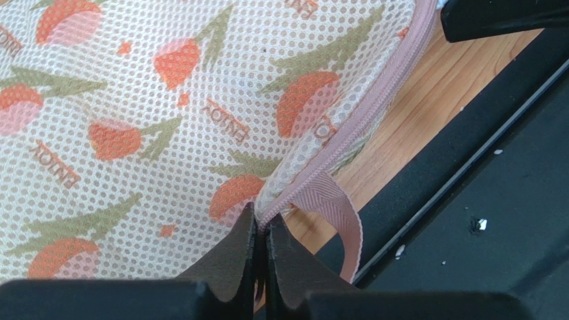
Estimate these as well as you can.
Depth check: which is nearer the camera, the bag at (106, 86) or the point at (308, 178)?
the point at (308, 178)
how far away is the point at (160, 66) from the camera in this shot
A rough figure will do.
16 cm
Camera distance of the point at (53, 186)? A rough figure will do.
14 cm
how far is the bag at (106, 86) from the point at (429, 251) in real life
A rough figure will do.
17 cm
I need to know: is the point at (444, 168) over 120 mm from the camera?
yes
